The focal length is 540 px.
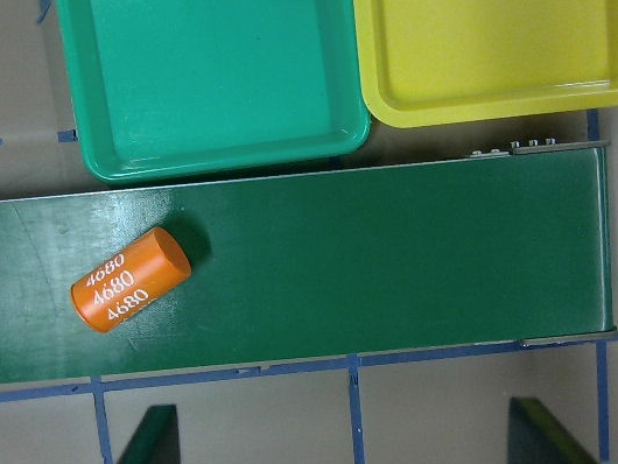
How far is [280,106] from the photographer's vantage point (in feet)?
1.589

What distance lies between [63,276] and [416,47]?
1.174 feet

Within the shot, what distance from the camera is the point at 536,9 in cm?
47.7

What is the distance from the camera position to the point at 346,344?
0.441 metres

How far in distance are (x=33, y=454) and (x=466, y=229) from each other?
1.502 feet

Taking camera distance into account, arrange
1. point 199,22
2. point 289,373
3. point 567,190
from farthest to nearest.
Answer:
1. point 289,373
2. point 199,22
3. point 567,190

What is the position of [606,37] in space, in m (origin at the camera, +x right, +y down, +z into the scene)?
(0.265, -0.173, 0.480)

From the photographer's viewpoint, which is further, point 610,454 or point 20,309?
point 610,454

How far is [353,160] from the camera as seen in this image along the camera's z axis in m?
0.493

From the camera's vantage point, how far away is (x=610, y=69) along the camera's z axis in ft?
1.587

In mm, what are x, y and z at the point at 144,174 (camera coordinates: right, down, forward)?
(-143, -50, 466)

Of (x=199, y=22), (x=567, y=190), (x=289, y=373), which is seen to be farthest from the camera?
(x=289, y=373)

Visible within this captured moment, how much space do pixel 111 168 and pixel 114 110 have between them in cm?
5.4

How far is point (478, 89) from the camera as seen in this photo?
486 millimetres

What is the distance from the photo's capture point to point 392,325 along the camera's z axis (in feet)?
1.443

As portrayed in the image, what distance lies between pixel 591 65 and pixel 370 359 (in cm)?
33.4

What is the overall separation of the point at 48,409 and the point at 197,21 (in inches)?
15.36

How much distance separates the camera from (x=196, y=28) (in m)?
0.474

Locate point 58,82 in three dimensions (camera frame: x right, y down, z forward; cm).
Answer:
(-22.5, -13.5, 48.1)

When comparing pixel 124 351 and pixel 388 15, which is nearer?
pixel 124 351

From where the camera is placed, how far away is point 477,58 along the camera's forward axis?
1.582 feet

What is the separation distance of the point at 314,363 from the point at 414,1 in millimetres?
341
